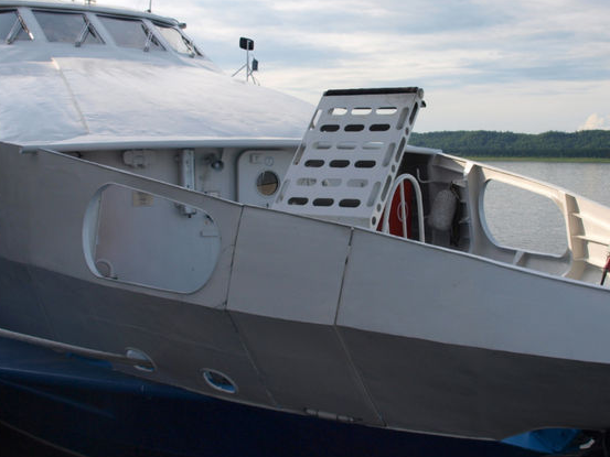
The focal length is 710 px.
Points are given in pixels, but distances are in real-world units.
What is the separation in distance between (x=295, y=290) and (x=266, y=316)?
229mm

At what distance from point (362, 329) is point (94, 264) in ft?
6.29

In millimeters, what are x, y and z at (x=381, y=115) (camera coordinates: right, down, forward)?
(530, -789, 4915)

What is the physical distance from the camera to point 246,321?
393 centimetres

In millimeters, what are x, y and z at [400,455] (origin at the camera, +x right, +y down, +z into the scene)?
(595, 1407, 4373)

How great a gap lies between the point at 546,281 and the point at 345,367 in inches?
46.9

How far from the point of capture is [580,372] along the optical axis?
3392 millimetres

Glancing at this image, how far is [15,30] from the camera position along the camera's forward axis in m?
8.08

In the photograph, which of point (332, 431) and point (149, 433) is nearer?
point (332, 431)

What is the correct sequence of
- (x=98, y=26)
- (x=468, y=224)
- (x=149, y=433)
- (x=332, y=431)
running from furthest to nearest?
(x=98, y=26) → (x=468, y=224) → (x=149, y=433) → (x=332, y=431)

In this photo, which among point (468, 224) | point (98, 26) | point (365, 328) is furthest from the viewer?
point (98, 26)

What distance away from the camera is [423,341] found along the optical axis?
3502 millimetres

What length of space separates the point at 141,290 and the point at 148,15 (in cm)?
548

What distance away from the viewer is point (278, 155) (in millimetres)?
6135

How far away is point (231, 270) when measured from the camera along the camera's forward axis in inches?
155

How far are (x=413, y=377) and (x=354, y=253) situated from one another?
0.76m

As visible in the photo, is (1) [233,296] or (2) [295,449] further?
(2) [295,449]

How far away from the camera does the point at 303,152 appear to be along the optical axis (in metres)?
4.94

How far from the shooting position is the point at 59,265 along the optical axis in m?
4.79

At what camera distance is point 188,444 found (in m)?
5.18

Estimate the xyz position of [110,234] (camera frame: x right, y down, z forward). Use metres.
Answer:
(-1.42, 0.04, 5.42)

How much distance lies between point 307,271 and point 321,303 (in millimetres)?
182

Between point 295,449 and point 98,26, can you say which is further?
point 98,26
